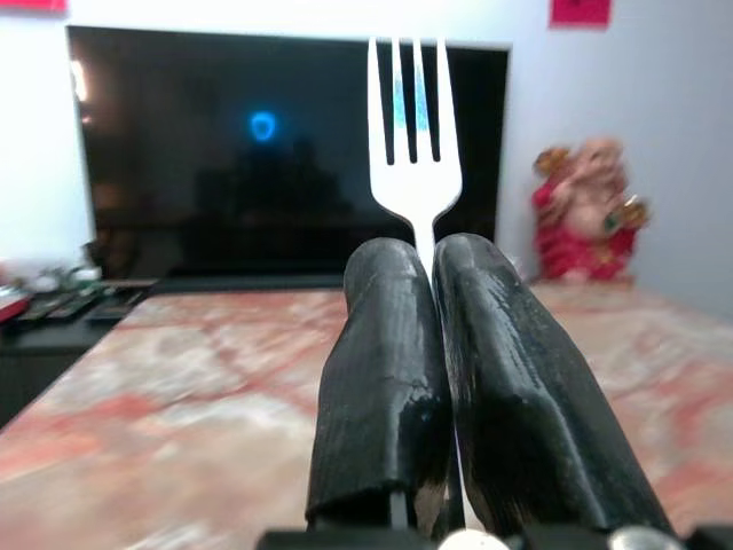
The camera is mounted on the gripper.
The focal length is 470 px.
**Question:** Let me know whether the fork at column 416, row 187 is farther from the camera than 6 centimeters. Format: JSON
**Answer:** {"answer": true}

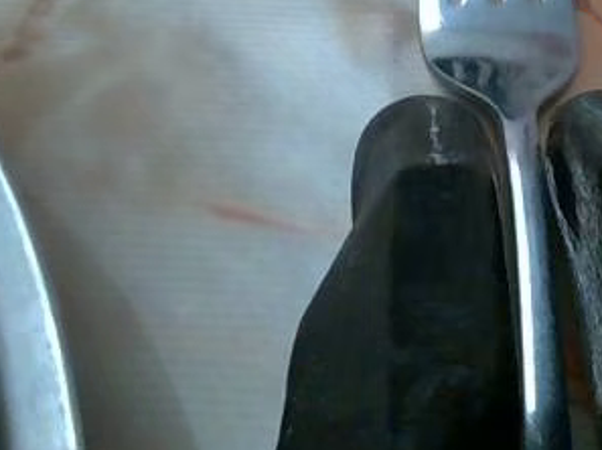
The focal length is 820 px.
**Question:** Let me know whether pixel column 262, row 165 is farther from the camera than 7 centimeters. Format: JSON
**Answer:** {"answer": true}

